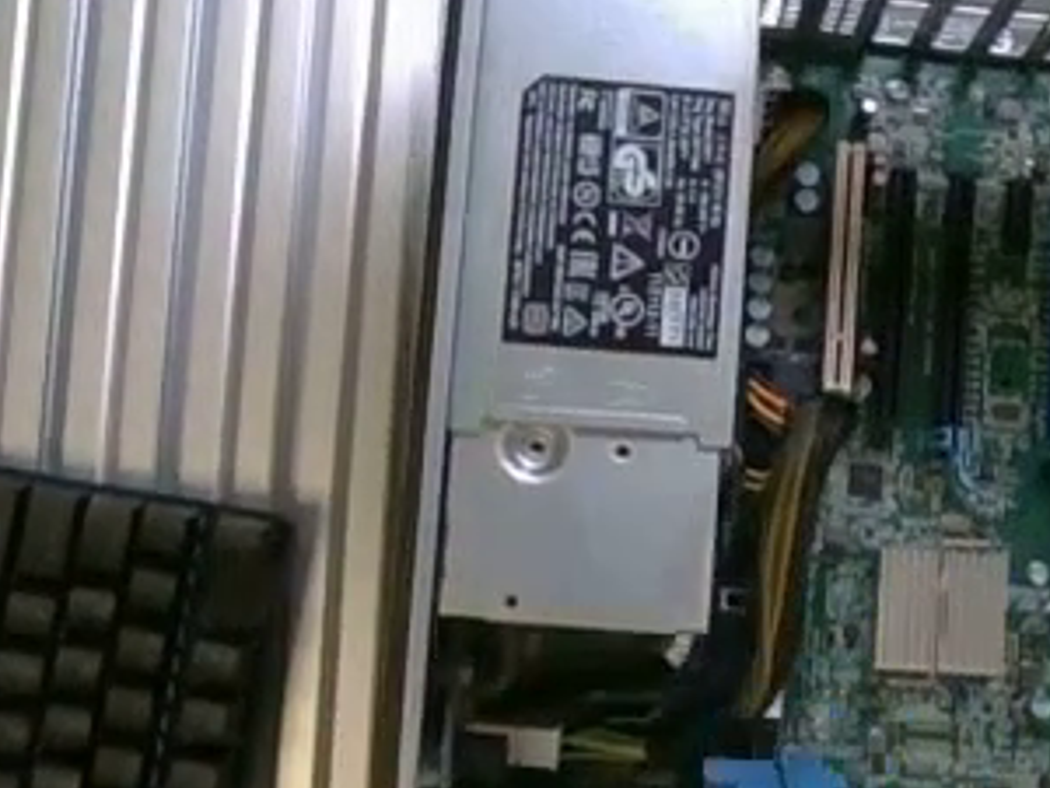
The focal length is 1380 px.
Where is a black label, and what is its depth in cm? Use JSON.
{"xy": [621, 162], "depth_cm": 32.7}
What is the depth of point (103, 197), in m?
0.487
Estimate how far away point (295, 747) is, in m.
0.474
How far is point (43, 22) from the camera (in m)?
0.490
